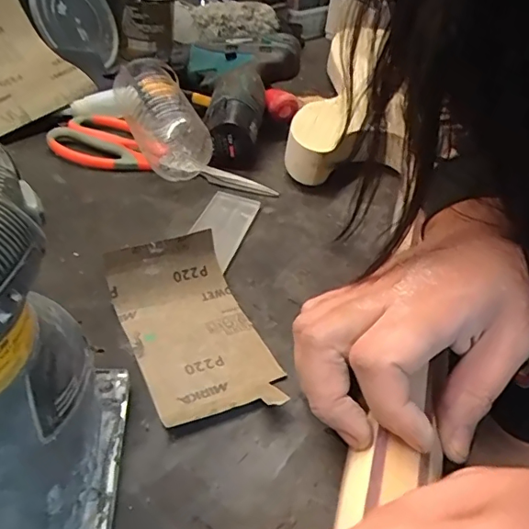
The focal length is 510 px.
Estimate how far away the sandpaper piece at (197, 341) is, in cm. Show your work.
Endpoints: (154, 242), (224, 412)
Actual span ~ 10.4 cm
Span in pixels = sqrt((224 - 154)**2 + (412 - 242)**2) = 184 px
Distance = focal length * actual span / span in pixels = 510 * 10.4 / 184 = 28.8 cm
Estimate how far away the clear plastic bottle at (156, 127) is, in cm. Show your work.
Endpoints: (128, 62), (196, 176)
Actual span ~ 11.4 cm
Span in pixels = sqrt((196 - 128)**2 + (176 - 62)**2) = 133 px
Distance = focal length * actual span / span in pixels = 510 * 11.4 / 133 = 43.7 cm
